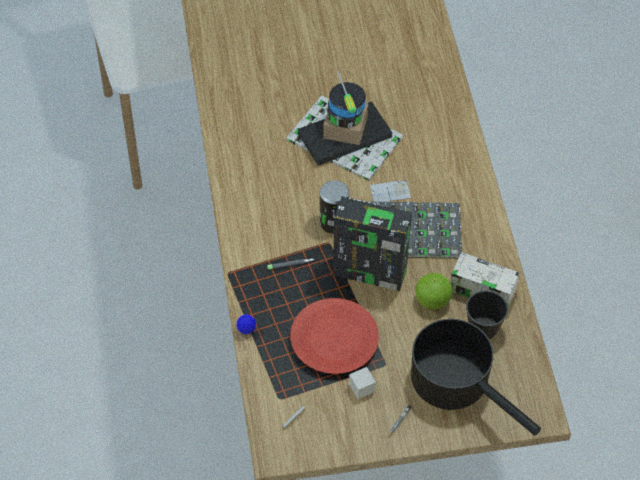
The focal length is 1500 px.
Question: what depth is the point at x=528, y=14 at
(in m) Round it.
Answer: Approximately 4.9 metres

Question: What distance separates the box @ x=371, y=243 from the camera? (in m) Round it.
Answer: Approximately 3.2 metres

Question: please estimate depth for the pot @ x=457, y=368
(in m) Round it.
Answer: Approximately 3.2 metres

Question: Taking depth into account, what's the distance between the cube @ x=362, y=383 and the box @ x=371, y=243? (in m) Round it.
Answer: Approximately 0.3 metres

